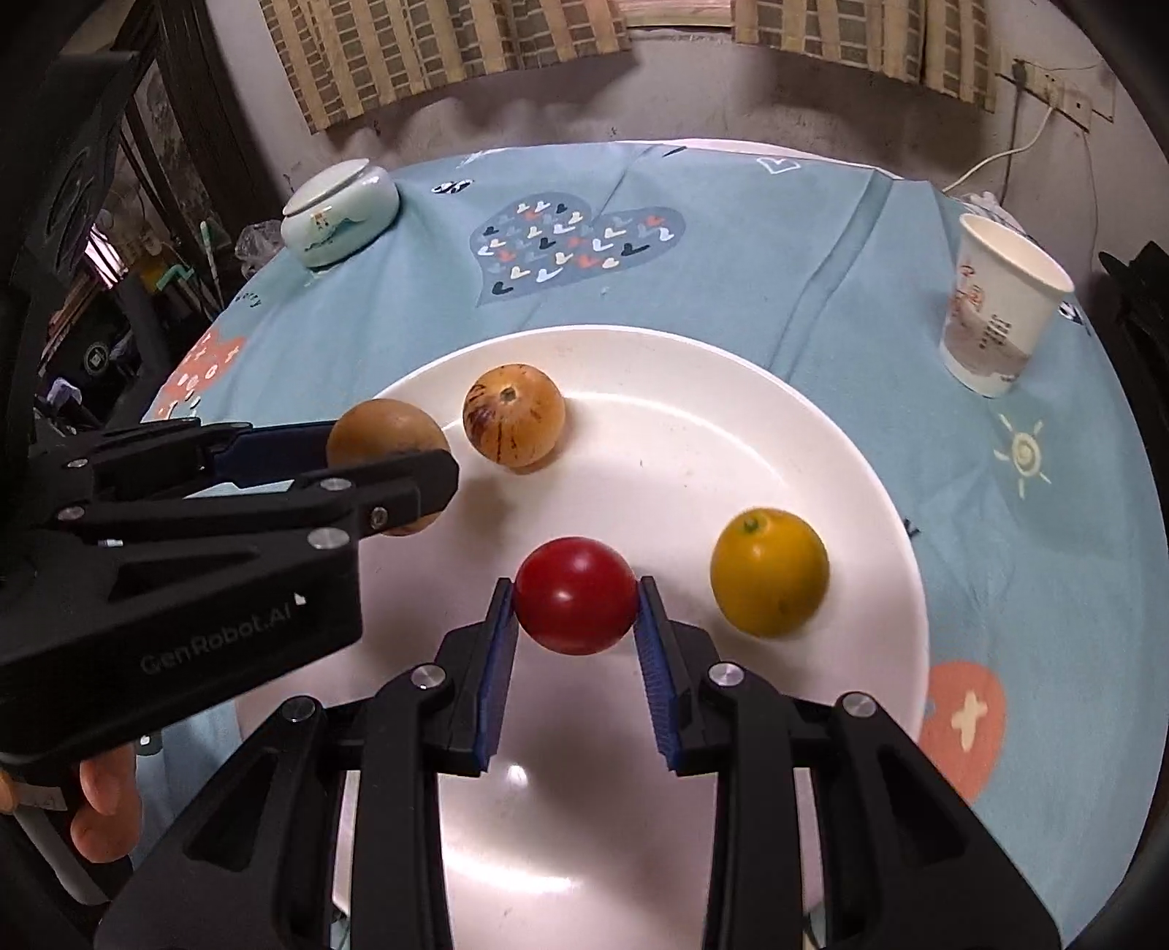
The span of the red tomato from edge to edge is 3.1 cm.
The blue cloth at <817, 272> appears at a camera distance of 23.5 cm.
